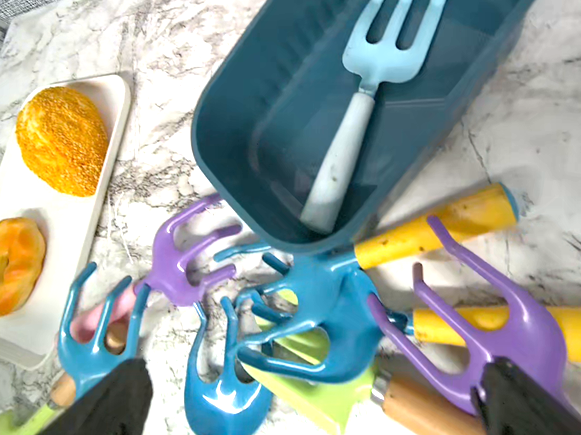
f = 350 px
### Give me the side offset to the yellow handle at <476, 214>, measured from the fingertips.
10 centimeters right

